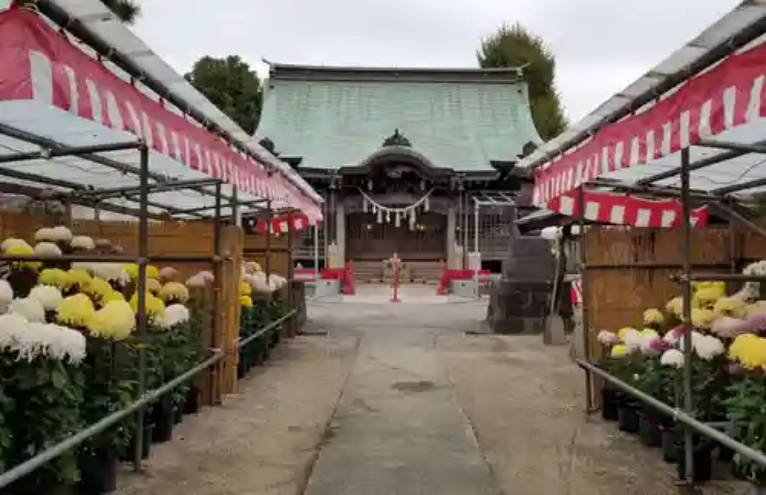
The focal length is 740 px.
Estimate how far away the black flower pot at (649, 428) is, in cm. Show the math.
Endpoints: (650, 414), (650, 446)
Real size: about 24.7 cm
Size in pixels = 446 - 414 = 32 px
Depth = focal length * real size / size in pixels = 740 * 24.7 / 32 = 571.2 cm
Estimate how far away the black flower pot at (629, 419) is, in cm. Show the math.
Endpoints: (628, 403), (628, 432)
Real size: about 24.4 cm
Size in pixels = 432 - 403 = 29 px
Depth = focal length * real size / size in pixels = 740 * 24.4 / 29 = 622.6 cm
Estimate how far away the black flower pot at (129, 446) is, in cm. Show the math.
Endpoints: (152, 424), (121, 460)
Real size: about 34.6 cm
Size in pixels = sqrt((152 - 121)^2 + (460 - 424)^2) = 48 px
Depth = focal length * real size / size in pixels = 740 * 34.6 / 48 = 533.4 cm
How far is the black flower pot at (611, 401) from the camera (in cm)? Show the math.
Endpoints: (610, 386), (610, 420)
Real size: about 30.2 cm
Size in pixels = 420 - 386 = 34 px
Depth = focal length * real size / size in pixels = 740 * 30.2 / 34 = 657.3 cm
